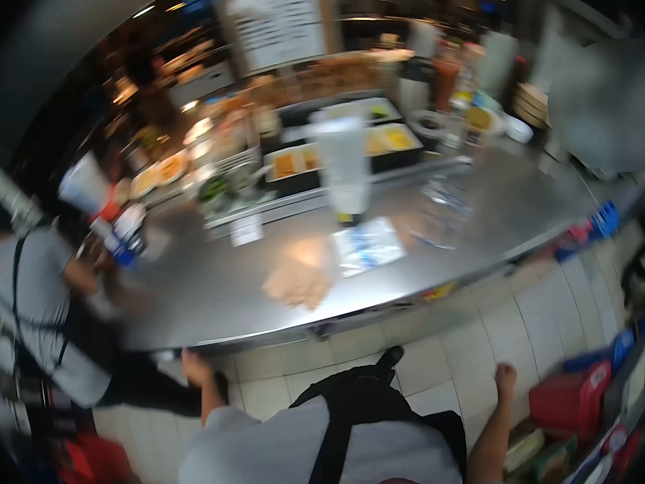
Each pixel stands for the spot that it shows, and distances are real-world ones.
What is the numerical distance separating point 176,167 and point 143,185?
7.30 inches

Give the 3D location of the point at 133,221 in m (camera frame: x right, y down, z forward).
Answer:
(-0.793, -0.086, 0.809)

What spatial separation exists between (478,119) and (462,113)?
2.47 inches

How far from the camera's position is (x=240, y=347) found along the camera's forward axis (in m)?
1.288

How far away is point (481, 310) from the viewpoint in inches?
47.11

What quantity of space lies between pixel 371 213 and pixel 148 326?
1005mm

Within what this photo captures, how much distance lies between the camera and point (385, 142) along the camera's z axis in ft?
2.205

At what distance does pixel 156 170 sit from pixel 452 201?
116.5cm

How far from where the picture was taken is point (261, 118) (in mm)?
711

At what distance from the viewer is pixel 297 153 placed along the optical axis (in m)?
0.720

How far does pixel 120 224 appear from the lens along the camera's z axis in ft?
2.612

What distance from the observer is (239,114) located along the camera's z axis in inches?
28.18

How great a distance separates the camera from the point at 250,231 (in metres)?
0.705

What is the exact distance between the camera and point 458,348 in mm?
1126

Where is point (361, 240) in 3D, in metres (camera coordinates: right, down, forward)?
(0.100, -0.003, 0.633)

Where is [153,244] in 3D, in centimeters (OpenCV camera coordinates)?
(-70.2, 0.9, 85.5)
